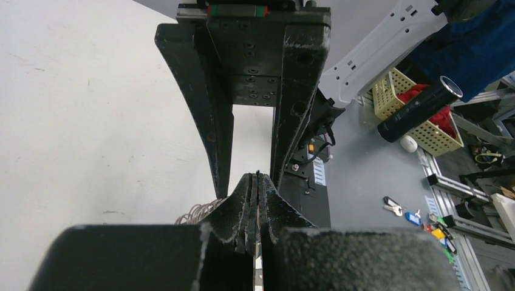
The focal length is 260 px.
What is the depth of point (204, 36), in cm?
13.9
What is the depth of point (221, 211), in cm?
9.0
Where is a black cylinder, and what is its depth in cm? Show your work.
Position in the image: (419, 105)
Opposite edges: (411, 99), (426, 120)
Size in pixels = √((426 − 411)² + (120 − 99)²) = 26 px
Real size ≈ 6.9 cm
Depth = focal length × real size ÷ size in pixels = 260 × 6.9 ÷ 26 = 69.0 cm
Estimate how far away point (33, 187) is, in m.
0.326
